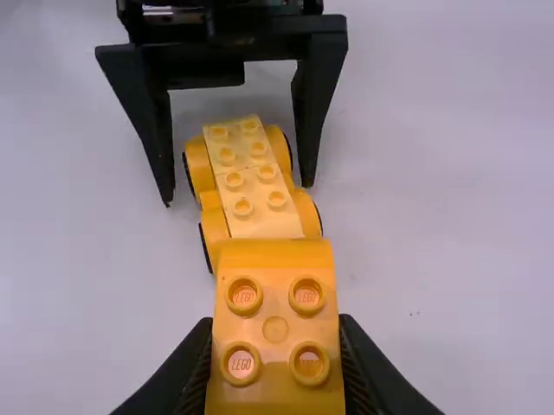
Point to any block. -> (275, 330)
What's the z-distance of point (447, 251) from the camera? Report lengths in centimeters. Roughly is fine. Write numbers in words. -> Nineteen centimetres.
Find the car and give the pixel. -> (247, 185)
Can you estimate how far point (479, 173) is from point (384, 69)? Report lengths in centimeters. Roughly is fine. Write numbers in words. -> Twelve centimetres.
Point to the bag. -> Not in frame.
